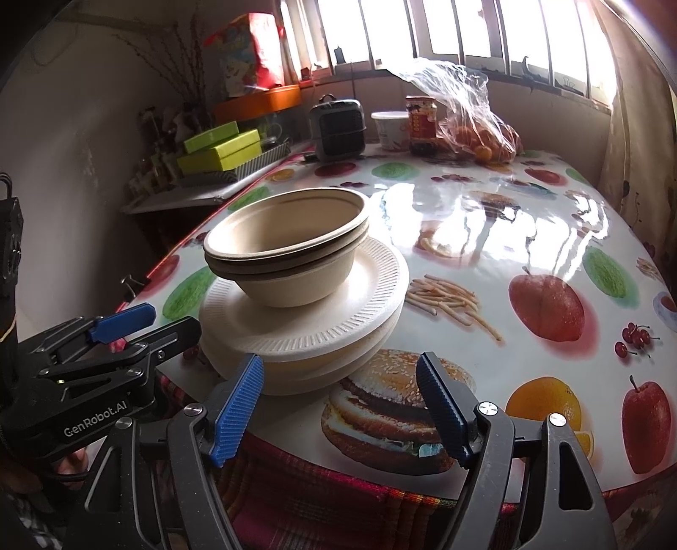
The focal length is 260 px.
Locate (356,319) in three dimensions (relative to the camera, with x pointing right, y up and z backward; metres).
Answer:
(0.012, -0.020, -0.165)

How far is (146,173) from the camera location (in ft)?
2.570

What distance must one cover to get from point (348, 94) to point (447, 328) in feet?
2.716

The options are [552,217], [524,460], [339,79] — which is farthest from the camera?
[339,79]

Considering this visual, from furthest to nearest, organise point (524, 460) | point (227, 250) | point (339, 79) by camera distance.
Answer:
point (339, 79)
point (227, 250)
point (524, 460)

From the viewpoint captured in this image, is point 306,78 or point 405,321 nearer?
point 405,321

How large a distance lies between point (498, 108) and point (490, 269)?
64.5 cm

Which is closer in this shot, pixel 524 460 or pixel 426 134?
pixel 524 460

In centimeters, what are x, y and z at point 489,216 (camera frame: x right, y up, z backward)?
(19.3, 9.0, -28.3)

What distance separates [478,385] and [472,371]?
0.011 metres

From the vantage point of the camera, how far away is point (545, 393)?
0.124 m

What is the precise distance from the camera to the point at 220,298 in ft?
0.703

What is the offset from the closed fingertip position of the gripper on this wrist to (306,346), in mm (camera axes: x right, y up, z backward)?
(-20, 2, -20)

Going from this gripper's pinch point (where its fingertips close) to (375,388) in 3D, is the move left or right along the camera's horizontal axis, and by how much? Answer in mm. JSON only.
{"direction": "right", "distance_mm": 23}

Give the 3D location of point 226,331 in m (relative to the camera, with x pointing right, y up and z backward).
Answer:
(-0.080, -0.031, -0.174)

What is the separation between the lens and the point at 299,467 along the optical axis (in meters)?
0.129

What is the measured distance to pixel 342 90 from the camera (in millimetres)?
673

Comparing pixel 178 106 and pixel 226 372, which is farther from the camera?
pixel 178 106

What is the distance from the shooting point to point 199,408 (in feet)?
0.236

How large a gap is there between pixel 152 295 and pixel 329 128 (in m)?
0.447

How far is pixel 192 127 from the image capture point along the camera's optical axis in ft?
2.600

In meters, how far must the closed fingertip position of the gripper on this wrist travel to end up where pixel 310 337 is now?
0.036

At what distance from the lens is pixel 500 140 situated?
0.403 metres

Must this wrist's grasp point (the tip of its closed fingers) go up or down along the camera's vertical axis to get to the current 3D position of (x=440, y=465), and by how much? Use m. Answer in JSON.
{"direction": "down", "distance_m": 0.063}

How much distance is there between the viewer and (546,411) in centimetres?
11.5

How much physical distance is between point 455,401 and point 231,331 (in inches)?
6.00

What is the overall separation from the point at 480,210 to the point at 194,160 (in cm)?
72.0
